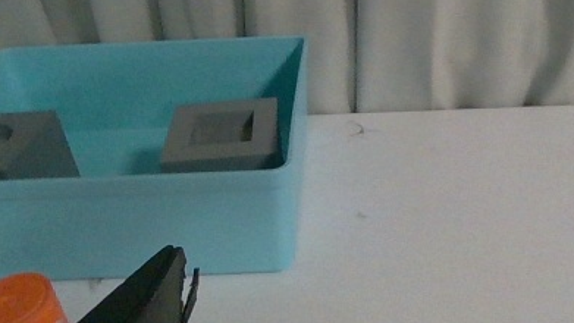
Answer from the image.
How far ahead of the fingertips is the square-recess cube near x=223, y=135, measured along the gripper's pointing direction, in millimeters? 333 mm
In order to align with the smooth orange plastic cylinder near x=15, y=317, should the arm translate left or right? Left
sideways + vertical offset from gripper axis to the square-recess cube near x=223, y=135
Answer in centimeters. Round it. 11 cm left; 18 cm down
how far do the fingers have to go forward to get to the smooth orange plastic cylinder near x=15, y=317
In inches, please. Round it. 6 in
